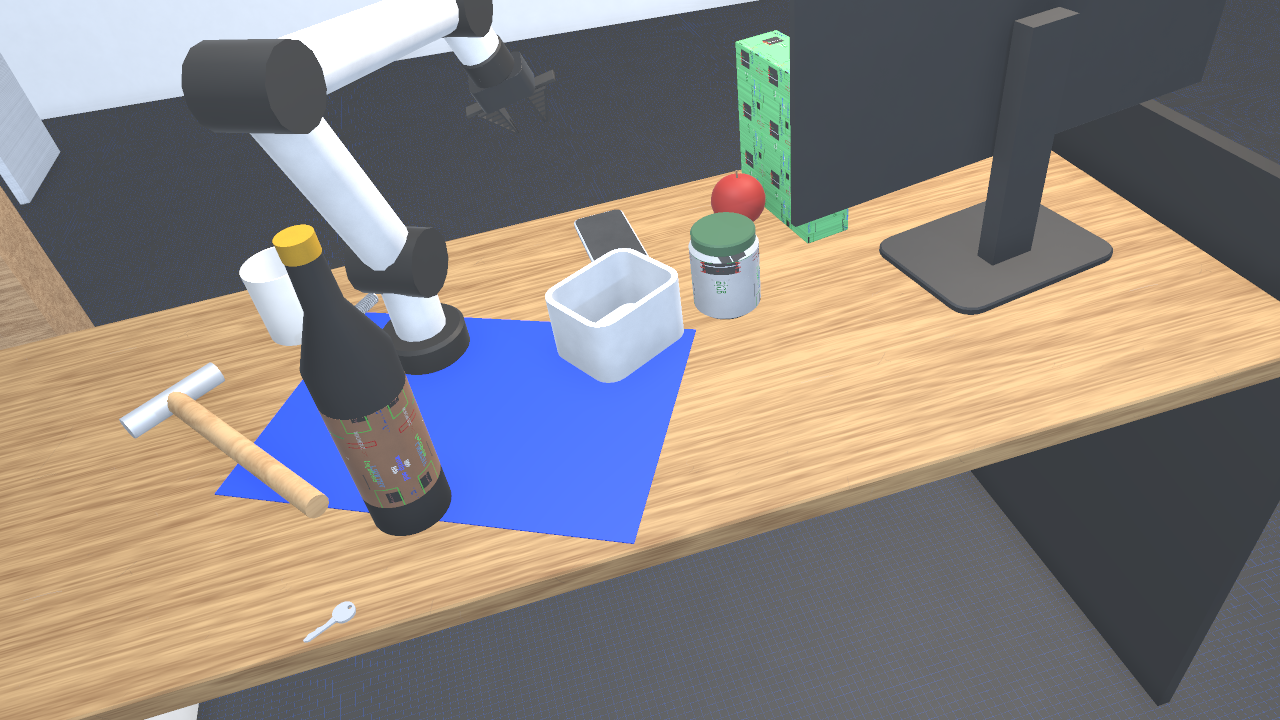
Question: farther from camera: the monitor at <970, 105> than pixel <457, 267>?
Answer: no

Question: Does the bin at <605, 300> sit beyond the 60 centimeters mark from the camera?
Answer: yes

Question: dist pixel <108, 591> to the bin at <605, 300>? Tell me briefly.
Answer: Going straight from pixel <108, 591> to the bin at <605, 300> covers 56.7 centimeters.

